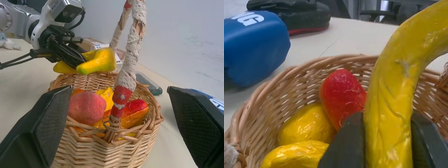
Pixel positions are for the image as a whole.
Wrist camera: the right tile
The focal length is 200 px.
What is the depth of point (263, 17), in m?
0.346
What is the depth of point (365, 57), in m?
0.223
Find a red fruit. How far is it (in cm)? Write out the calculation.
Location: (343, 94)
Edge pixels: (325, 109), (358, 81)
Apparent span = √((358 − 325)² + (109 − 81)²) = 43 px
True span ≈ 4.6 cm
Distance = focal length × true span / apparent span = 200 × 4.6 / 43 = 21.4 cm
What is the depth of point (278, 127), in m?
0.205
